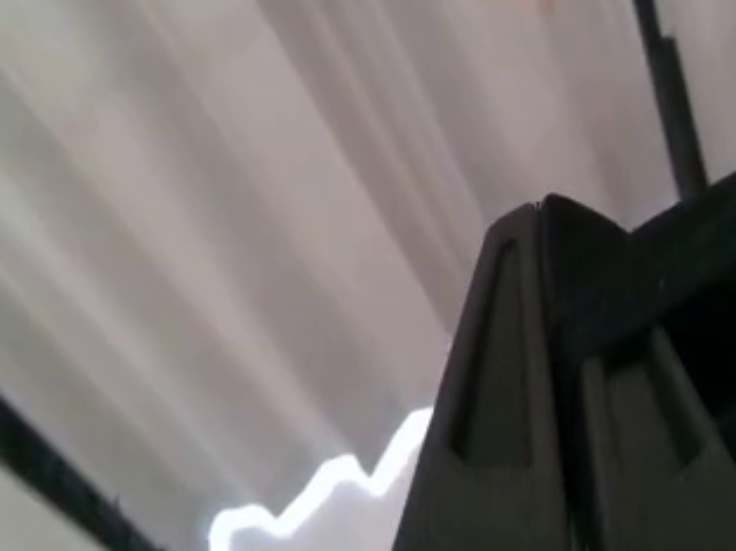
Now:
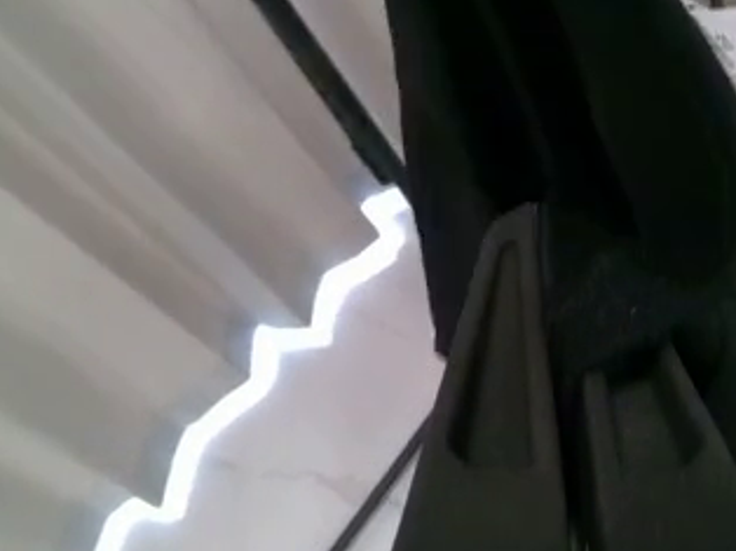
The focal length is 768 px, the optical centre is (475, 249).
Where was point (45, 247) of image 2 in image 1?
[358, 219]
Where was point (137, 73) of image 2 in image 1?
[483, 90]
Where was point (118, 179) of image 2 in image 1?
[435, 177]
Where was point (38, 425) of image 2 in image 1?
[299, 368]
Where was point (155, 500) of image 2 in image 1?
[366, 467]
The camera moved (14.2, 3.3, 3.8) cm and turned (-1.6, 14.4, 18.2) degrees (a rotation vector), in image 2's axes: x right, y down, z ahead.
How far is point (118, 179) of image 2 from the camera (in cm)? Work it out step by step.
Match in image 1: (435, 177)
Lens distortion: small
With the camera's turn undone = (435, 177) rotated by (1.6, -14.4, -18.2) degrees = (212, 200)
Parallax in x = 212 - 118 = 94 px
Pixels from centre = 212 - 475 = -263 px
Depth = (focal length × move right - pixels from centre × move ahead) / parallax = (768 × 14.2 - (-263) × 3.8) / 94 = (10905.6 - (-999.4)) / 94 = 11905 / 94 = 126.6 cm
